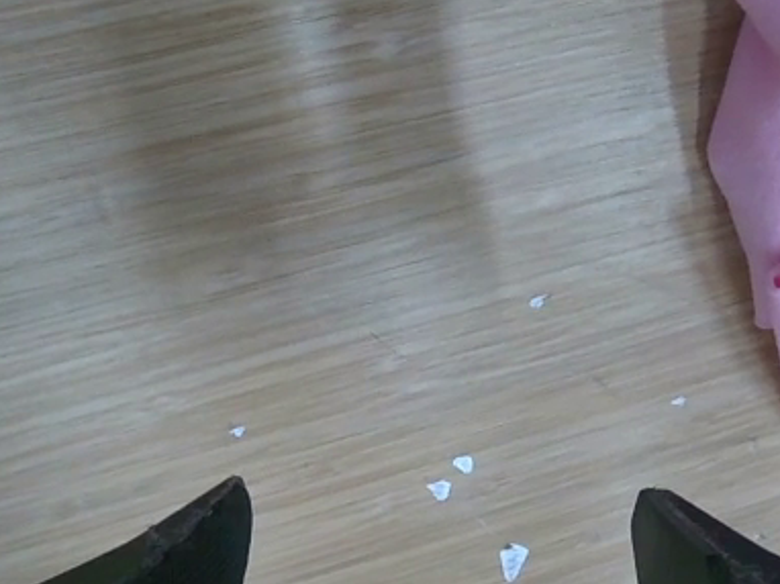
The TCP must translate sideways to align with the small white scrap at (515, 554), by 1.9 centimeters to the right.
Counting only the direction the gripper points, the small white scrap at (515, 554) is ahead of the jaw tips by 4.2 centimeters.
